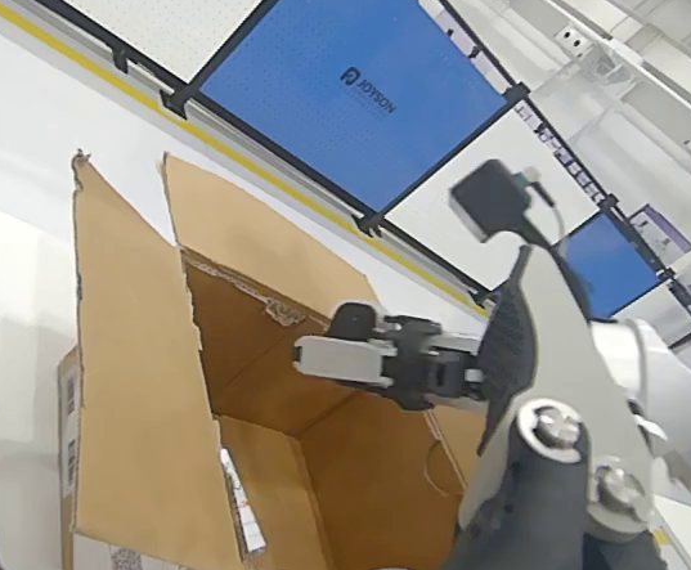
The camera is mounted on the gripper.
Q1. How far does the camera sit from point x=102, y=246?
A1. 0.33 m.

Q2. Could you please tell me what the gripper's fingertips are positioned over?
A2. An open cardboard box

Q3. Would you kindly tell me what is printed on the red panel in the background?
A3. There is no red panel there; the panel with printing is blue, and it reads "JOYSON".

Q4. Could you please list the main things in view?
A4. Cardboard box, robot gripper, blue and white panels

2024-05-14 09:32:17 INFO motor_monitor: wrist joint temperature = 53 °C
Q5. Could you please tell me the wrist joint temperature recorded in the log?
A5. 53 °C

